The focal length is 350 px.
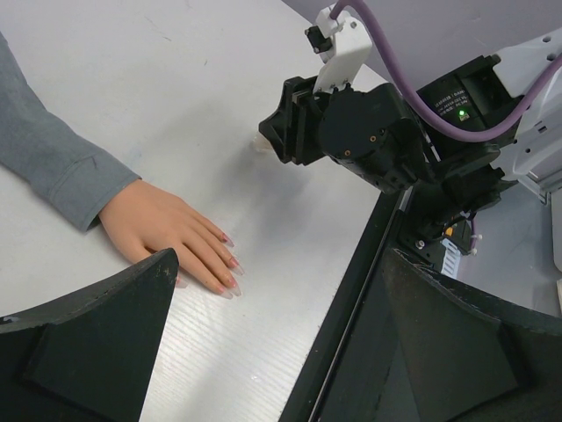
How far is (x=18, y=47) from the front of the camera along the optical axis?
42.2 centimetres

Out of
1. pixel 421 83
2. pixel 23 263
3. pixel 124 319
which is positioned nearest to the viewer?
pixel 124 319

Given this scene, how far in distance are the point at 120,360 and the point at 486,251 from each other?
0.627 m

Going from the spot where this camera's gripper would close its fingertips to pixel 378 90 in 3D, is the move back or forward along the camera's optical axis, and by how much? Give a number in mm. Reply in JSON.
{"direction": "forward", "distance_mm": 108}

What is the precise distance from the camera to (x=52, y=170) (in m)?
0.332

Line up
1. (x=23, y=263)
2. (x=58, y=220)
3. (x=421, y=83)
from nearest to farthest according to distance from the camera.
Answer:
1. (x=23, y=263)
2. (x=58, y=220)
3. (x=421, y=83)

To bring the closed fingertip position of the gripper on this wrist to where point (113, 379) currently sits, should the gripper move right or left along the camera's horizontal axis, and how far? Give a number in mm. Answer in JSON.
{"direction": "left", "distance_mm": 46}

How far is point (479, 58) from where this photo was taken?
0.289 metres

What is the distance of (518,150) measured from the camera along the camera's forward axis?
0.412m

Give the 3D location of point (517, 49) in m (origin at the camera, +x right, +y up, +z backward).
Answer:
(0.193, 0.137, -0.279)

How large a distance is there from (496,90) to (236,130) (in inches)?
12.83

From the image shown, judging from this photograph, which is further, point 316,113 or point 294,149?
point 294,149

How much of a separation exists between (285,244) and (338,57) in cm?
22.9

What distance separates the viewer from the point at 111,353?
9.5cm

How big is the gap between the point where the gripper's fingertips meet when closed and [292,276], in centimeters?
28.7

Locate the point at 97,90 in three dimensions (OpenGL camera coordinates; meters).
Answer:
(-0.239, 0.161, -0.438)

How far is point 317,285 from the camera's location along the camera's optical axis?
0.438 meters

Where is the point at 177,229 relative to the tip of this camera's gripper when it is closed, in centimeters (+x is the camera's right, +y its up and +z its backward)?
(-10.9, 0.3, -21.3)

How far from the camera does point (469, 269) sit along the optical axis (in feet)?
1.805

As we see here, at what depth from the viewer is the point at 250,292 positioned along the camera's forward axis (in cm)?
40.0

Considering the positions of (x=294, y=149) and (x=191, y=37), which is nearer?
(x=294, y=149)

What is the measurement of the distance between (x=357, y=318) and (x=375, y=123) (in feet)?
0.877

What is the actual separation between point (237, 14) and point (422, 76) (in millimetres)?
401

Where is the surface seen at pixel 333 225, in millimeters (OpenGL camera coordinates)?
(71, -13, -490)

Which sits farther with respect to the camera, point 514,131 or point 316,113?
point 316,113

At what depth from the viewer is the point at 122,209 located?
1.133 ft

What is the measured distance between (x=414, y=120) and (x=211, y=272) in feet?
0.829
